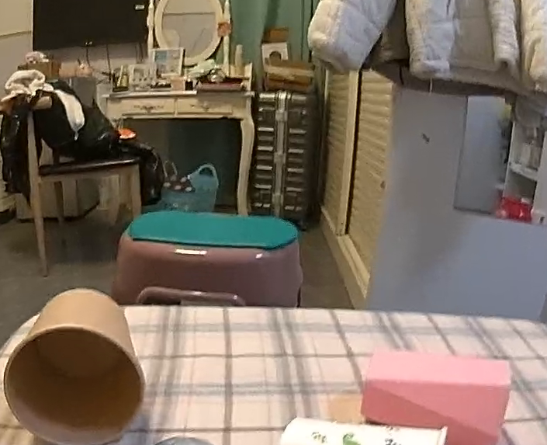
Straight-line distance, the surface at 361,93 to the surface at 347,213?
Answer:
~0.545m
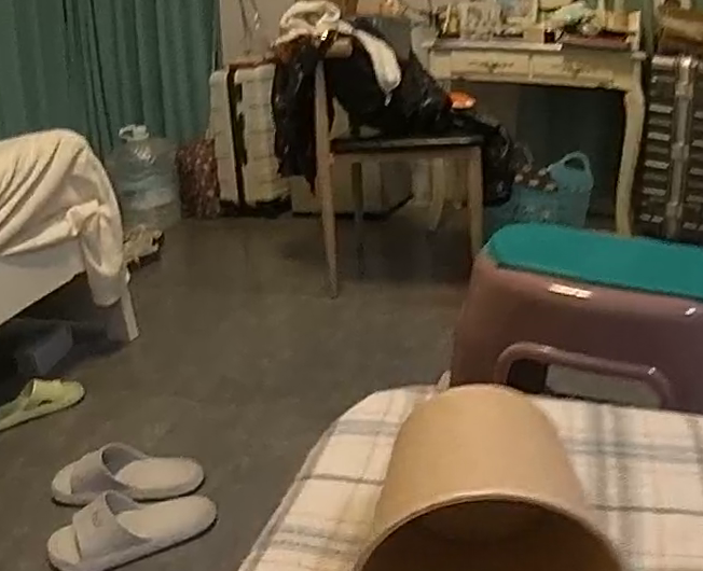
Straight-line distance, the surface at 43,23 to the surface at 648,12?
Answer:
~2.874m
